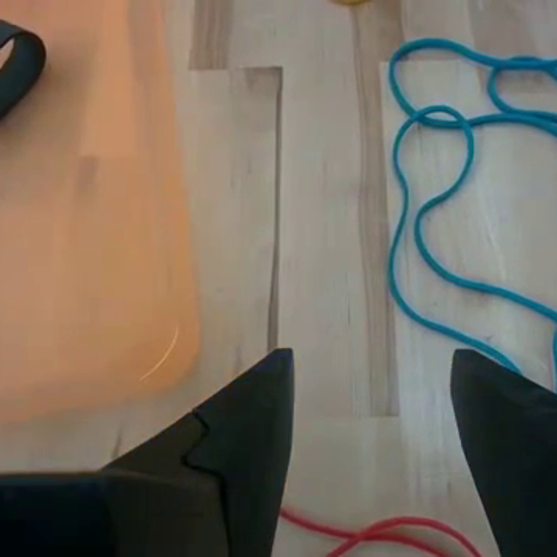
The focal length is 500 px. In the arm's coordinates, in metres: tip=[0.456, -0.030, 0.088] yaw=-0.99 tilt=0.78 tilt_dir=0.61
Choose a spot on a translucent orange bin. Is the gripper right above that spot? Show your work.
Translucent orange bin: at (13, 311)
Going straight down, the gripper lands at: (365, 423)
Error right in the image ≈ -0.134 m
Error up in the image ≈ 0.041 m
Image right, in the arm's axes = (cos(yaw), sin(yaw)) = (cos(-0.99), sin(-0.99)) = (0.549, -0.836)
Image up, in the arm's axes = (-sin(yaw), cos(yaw)) = (0.836, 0.549)
Move = error right * image right + error up * image up = -0.134 * (0.549, -0.836) + 0.041 * (0.836, 0.549) = (-0.039, 0.135) m
Goal = tip + move = (0.456, -0.030) + (-0.039, 0.135) = (0.417, 0.105) m
Distance to move = sqrt((-0.039)^2 + 0.135^2) = 0.141 m
Lined up (within 0.02 m)? 0.141 >= 0.02, so no
